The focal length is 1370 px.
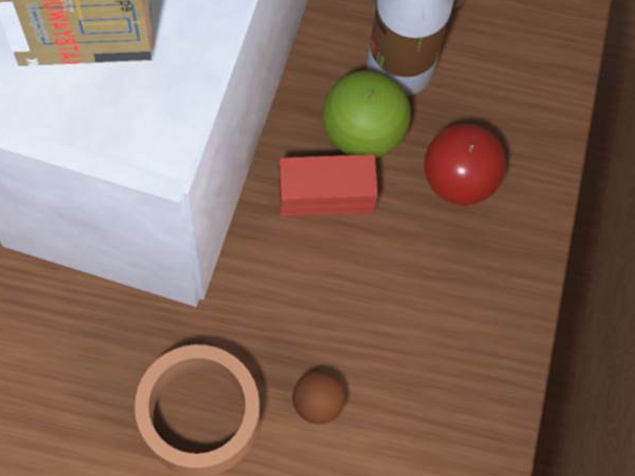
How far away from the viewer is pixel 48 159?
0.91m

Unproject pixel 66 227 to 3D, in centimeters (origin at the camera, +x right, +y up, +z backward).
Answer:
(-19.1, 0.8, -104.0)

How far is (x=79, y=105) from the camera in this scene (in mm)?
919

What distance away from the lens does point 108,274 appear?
1.14m

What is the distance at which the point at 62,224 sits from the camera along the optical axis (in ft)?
3.40

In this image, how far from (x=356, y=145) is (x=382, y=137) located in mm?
22

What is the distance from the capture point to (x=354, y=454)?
3.655 feet

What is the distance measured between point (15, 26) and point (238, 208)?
34.8 cm

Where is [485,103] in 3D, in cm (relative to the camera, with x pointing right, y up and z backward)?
(14.7, 11.8, -121.5)

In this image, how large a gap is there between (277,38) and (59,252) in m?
0.25

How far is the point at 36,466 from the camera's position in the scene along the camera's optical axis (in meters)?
1.10

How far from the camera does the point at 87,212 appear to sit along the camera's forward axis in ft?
3.23

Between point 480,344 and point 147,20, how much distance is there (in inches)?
16.49

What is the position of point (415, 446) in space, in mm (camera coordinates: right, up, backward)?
(80, -169, -1118)

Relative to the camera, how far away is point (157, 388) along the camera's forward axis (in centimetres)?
109.8

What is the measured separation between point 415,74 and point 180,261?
283 millimetres

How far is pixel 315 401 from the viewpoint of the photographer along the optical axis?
1.08 metres
